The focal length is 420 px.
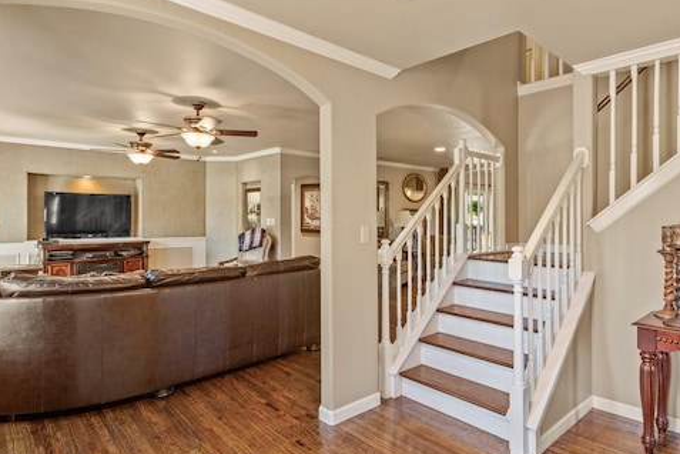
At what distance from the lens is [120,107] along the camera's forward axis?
4648mm

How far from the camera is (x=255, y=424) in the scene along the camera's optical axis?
9.00ft

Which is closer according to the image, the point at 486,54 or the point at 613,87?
the point at 613,87

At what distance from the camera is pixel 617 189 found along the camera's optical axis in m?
3.09

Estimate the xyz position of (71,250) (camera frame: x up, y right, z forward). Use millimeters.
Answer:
(-358, -4085, 6594)

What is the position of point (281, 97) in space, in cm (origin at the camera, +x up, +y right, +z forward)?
(133, -59, 436)

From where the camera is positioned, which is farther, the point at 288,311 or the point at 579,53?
the point at 288,311

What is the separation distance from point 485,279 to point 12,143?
6893mm

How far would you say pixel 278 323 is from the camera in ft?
12.9

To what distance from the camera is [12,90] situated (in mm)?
4108

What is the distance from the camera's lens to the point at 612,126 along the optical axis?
2.88 meters

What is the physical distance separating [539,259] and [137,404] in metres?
2.93

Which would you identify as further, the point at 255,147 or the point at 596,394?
the point at 255,147

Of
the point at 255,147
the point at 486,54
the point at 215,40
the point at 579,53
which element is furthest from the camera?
the point at 255,147

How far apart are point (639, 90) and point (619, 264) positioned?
1.30 metres

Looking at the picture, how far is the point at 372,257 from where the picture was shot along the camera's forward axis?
303 centimetres

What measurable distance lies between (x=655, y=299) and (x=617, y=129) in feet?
4.16

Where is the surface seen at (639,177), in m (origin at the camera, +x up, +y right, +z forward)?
(0.36, 2.16, 2.99)

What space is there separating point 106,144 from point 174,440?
5756 millimetres

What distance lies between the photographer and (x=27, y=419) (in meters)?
2.88

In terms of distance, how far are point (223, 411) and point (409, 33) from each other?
2737mm

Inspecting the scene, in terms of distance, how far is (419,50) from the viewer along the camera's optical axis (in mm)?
2714

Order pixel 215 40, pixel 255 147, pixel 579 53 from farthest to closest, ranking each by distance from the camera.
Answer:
pixel 255 147, pixel 579 53, pixel 215 40
